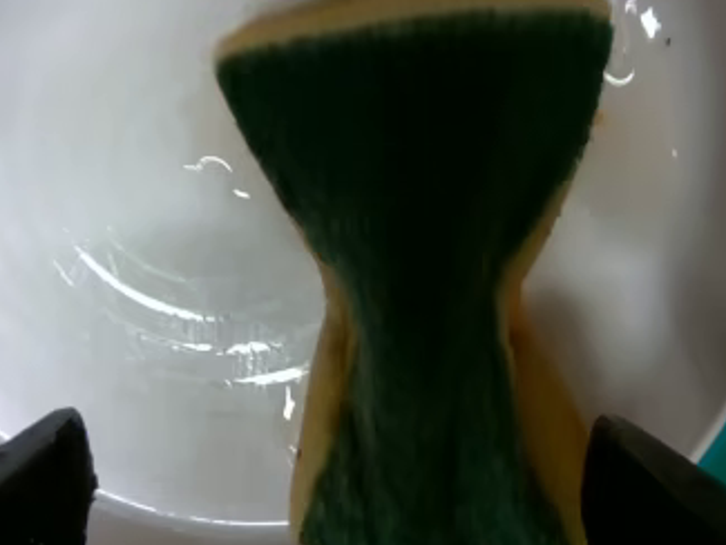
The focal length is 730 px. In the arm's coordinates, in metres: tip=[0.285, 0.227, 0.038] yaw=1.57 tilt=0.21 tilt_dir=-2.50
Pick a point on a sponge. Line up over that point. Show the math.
Sponge: pixel (421, 280)
Where the gripper would land: (361, 315)
Error right in the image ≈ 0.011 m
Error up in the image ≈ 0.019 m
Image right, in the arm's axes = (cos(yaw), sin(yaw)) = (cos(1.57), sin(1.57)) = (0.001, 1.000)
Image up, in the arm's axes = (-sin(yaw), cos(yaw)) = (-1.000, 0.001)
Move = error right × image right + error up × image up = 0.011 × (0.001, 1.000) + 0.019 × (-1.000, 0.001) = (-0.019, 0.011) m
Target = tip + move = (0.285, 0.227) + (-0.019, 0.011) = (0.266, 0.238) m
Length of the move = √((-0.019)² + 0.011²) = 0.022 m
Lined up before moving (within 0.02 m)? 0.022 ≥ 0.02, so no
